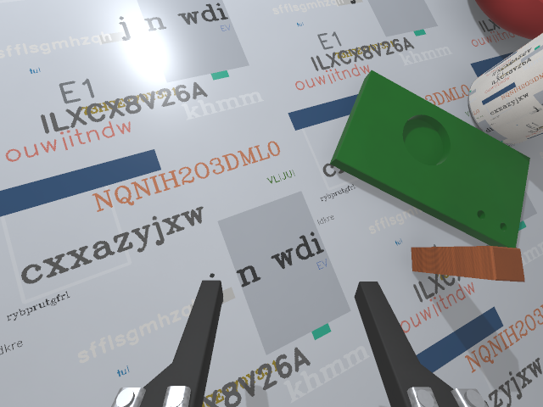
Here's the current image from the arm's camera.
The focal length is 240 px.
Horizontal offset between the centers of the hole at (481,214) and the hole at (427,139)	7.5 centimeters
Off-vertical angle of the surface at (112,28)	90 deg
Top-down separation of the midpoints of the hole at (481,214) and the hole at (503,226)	2.2 centimeters
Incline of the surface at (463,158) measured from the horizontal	0 deg
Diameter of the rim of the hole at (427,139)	4.5 centimeters
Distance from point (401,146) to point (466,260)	9.5 centimeters
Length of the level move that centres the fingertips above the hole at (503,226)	19.5 centimeters
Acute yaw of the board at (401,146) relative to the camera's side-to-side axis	24 deg
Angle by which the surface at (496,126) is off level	90 deg
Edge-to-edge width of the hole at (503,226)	0.7 centimeters
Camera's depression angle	75 deg
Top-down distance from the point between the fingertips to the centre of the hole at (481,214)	17.8 centimeters
